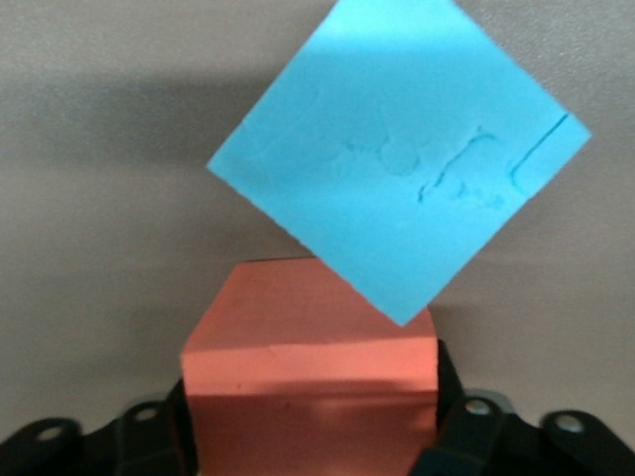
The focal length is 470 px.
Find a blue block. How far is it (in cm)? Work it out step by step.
Location: (400, 139)
Endpoints: (299, 239), (491, 39)
Size in pixels = √((491 - 299)² + (239 - 39)²) = 277 px
Actual size ≈ 5.9 cm
Depth = focal length × actual size / size in pixels = 470 × 5.9 / 277 = 10.0 cm
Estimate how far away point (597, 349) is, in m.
0.172
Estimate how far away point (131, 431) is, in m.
0.098
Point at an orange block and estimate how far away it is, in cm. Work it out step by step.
Location: (308, 385)
Endpoints: (183, 367), (435, 367)
Size in pixels = 435 - 183 = 252 px
Actual size ≈ 6.1 cm
Depth = focal length × actual size / size in pixels = 470 × 6.1 / 252 = 11.4 cm
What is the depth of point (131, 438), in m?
0.096
